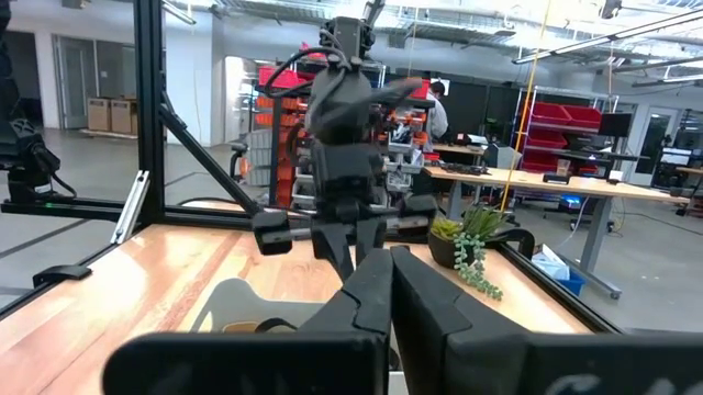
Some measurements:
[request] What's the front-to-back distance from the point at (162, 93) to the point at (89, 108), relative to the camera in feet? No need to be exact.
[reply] 14 feet
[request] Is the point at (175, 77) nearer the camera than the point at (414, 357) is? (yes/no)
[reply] no
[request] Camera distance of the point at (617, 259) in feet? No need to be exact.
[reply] 10 feet
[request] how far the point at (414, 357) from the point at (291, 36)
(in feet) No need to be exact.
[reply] 18 feet
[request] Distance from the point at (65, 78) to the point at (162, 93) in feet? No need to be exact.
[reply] 18 feet
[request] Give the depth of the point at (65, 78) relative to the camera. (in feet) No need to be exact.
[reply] 15 feet
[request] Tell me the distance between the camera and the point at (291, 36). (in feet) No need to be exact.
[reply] 16 feet
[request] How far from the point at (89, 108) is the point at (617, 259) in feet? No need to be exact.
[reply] 21 feet
